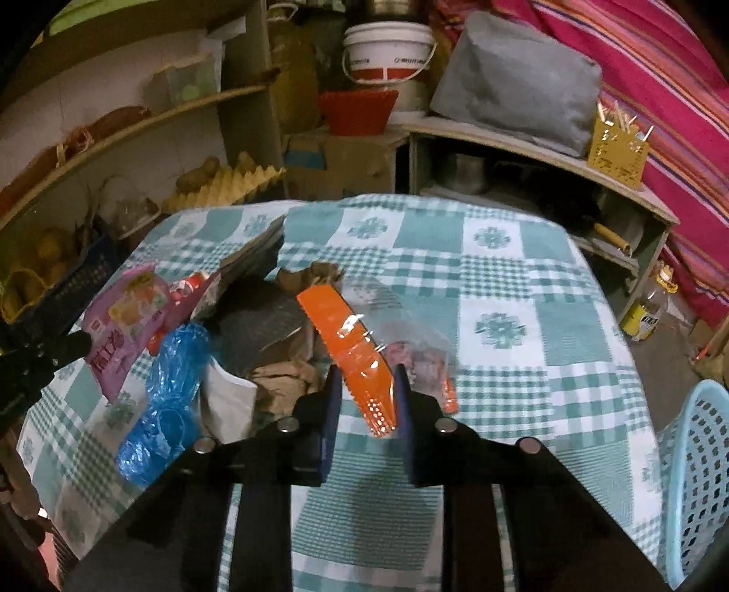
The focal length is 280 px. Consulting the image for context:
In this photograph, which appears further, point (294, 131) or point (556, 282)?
point (294, 131)

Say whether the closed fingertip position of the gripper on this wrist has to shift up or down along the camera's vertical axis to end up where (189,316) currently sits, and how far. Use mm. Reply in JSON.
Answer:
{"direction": "up", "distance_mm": 22}

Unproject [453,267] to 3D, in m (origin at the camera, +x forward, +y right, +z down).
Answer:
(0.289, 0.094, -0.033)

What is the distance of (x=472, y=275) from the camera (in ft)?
0.916

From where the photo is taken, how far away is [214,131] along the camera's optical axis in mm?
710

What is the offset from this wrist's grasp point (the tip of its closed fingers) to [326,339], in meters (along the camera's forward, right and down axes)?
(0.003, -0.020, -0.017)

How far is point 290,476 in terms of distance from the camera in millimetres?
61

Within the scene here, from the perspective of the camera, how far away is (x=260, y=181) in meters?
0.662

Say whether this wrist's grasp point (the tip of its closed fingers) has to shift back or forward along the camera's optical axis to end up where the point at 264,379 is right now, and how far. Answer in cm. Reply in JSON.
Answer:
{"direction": "forward", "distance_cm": 3.3}

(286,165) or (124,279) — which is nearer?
(124,279)

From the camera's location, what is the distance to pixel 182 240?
374mm

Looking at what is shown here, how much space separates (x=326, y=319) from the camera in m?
0.137

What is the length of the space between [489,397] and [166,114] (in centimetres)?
69.4

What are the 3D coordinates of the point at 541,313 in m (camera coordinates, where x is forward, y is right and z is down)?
(0.233, 0.171, 0.014)

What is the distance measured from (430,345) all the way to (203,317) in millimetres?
171

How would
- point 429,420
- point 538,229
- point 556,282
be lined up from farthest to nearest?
point 538,229, point 556,282, point 429,420

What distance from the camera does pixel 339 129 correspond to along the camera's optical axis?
65.9cm

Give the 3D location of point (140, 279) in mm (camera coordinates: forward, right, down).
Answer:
(160, -170, -15)

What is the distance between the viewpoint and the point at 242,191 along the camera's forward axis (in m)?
0.620

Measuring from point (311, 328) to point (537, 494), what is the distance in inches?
6.35

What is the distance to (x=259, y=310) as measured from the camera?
0.183 metres

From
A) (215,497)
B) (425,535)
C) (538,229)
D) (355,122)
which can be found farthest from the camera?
(355,122)

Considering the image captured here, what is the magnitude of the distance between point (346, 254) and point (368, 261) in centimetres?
2.8

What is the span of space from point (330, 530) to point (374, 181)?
2.140ft

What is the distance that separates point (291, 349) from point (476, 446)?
0.134 m

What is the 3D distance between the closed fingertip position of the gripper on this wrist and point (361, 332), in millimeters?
21

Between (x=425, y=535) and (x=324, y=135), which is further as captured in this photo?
(x=324, y=135)
